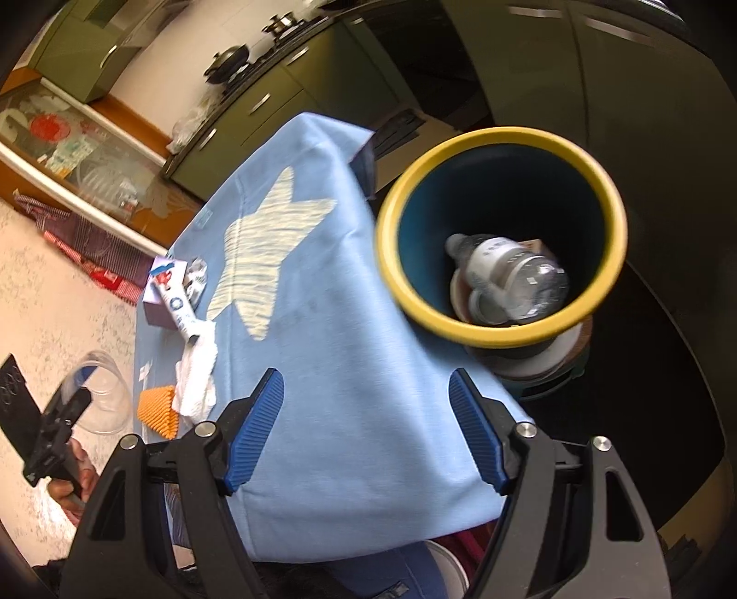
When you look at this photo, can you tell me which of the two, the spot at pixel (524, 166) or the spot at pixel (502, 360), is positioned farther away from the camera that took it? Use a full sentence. Depth comparison of the spot at pixel (524, 166) and the spot at pixel (502, 360): the farther is the spot at pixel (502, 360).
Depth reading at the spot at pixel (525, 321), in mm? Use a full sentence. The estimated depth of the spot at pixel (525, 321) from the camera is 217 millimetres.
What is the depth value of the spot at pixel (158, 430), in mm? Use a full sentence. Seen from the camera, the spot at pixel (158, 430) lies at a depth of 282 millimetres.
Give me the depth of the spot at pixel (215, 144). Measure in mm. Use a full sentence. The spot at pixel (215, 144) appears at a camera distance of 1219 millimetres.
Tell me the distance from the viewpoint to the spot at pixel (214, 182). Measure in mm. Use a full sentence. Measured from the camera, the spot at pixel (214, 182) is 1383 millimetres away.
